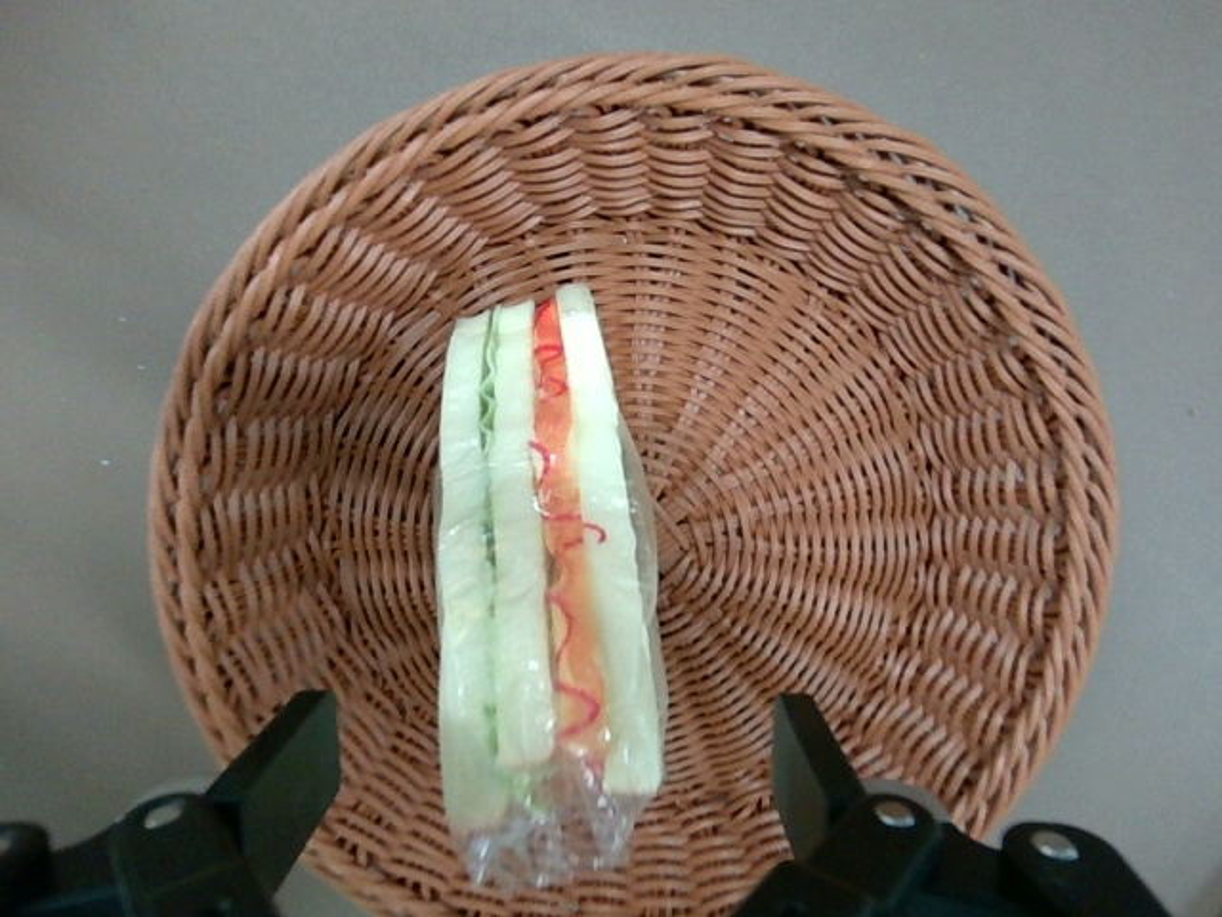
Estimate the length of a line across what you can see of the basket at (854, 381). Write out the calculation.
Real size ≈ 28.6 cm
Edge pixels: (151, 485), (1114, 485)
Apparent size = 1114 − 151 = 963 px
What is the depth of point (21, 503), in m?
0.272
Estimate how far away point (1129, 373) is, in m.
0.273
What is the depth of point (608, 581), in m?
0.178
